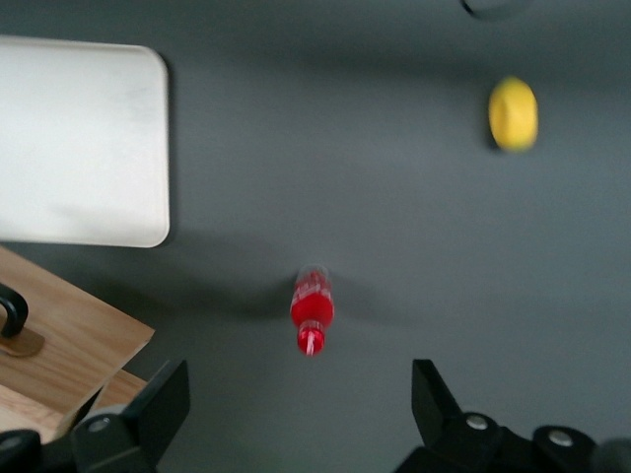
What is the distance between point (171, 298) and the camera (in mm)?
570

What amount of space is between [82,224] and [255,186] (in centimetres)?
26.0

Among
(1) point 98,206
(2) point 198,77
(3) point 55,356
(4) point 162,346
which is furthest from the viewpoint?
(4) point 162,346

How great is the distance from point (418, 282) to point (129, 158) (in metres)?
0.45

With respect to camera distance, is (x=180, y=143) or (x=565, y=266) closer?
(x=180, y=143)

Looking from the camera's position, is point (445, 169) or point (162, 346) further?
point (162, 346)

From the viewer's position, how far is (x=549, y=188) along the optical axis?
53.8 cm

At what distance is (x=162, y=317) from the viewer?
57.6 centimetres

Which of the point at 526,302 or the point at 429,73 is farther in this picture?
the point at 526,302

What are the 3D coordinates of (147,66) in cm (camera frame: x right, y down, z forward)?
(-23.0, -22.7, 50.1)

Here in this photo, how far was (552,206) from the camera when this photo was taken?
54.3cm

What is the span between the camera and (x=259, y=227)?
21.57 inches

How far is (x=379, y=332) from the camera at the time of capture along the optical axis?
1.911 feet

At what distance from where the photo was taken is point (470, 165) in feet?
1.74

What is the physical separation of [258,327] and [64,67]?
44.7 cm

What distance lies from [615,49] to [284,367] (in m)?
0.64

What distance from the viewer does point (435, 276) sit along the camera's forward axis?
0.56m

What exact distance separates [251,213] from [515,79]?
40.3 cm

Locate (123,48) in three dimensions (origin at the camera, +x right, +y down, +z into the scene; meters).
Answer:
(-0.259, -0.249, 0.496)

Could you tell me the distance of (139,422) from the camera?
0.349 ft

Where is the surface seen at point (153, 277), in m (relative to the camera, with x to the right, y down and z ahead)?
(-0.248, 0.060, 0.563)

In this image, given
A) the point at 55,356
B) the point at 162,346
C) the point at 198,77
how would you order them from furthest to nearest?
the point at 162,346 → the point at 198,77 → the point at 55,356

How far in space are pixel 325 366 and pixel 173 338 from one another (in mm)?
240
